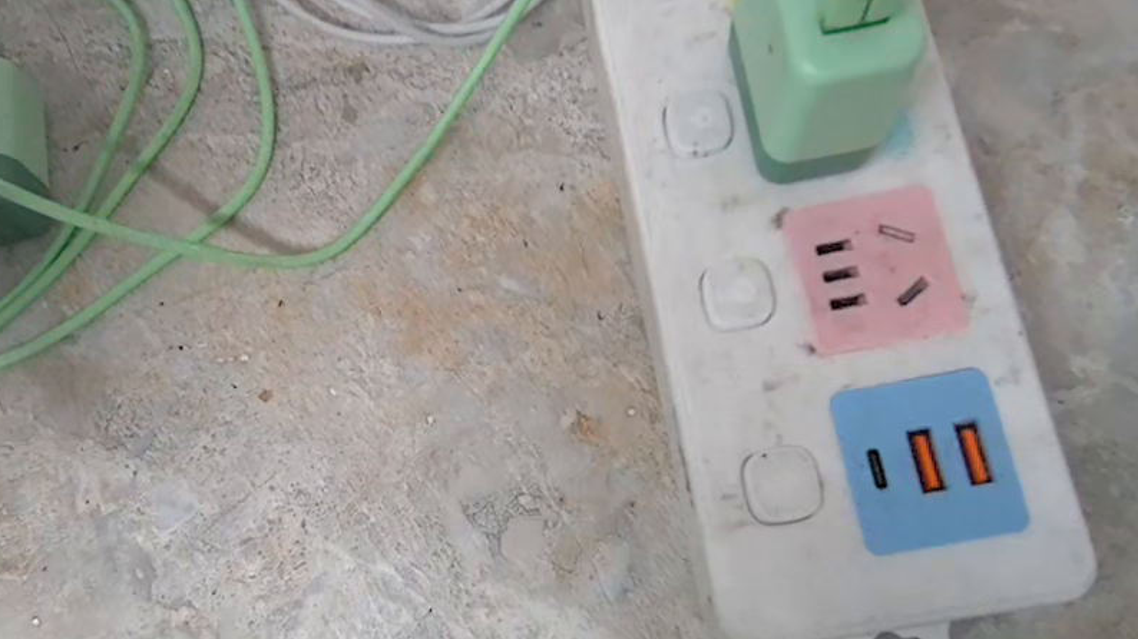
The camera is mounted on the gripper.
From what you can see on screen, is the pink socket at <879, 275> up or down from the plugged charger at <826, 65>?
Down.
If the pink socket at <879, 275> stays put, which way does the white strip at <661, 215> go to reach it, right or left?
Right.
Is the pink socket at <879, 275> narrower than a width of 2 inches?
Yes.
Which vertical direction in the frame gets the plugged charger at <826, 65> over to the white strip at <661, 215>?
Down.
